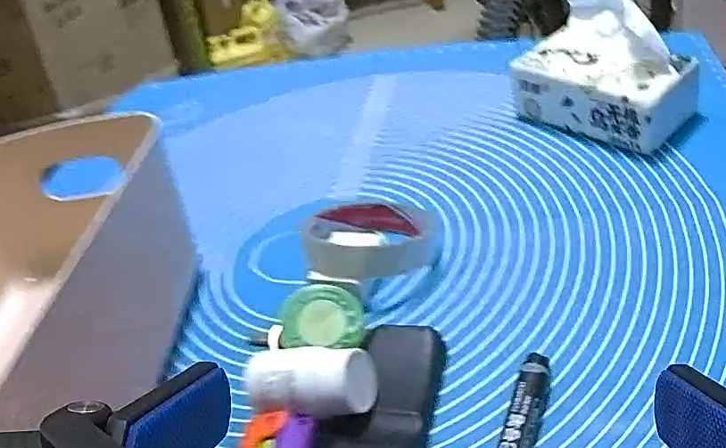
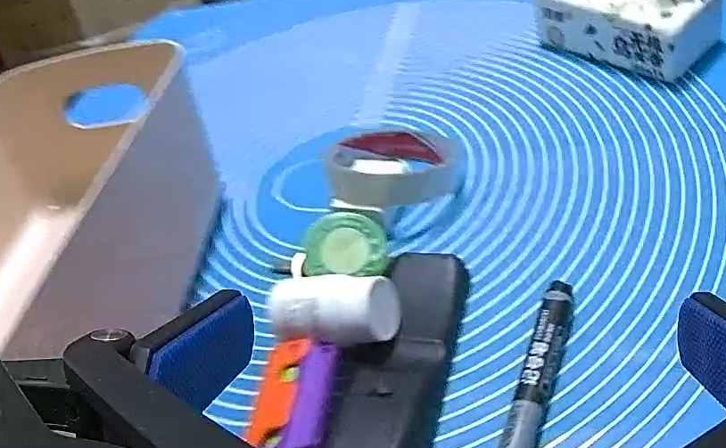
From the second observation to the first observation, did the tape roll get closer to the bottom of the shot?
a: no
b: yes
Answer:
b
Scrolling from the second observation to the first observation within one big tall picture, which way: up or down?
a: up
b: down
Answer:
a
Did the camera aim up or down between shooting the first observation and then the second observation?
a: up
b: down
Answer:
b
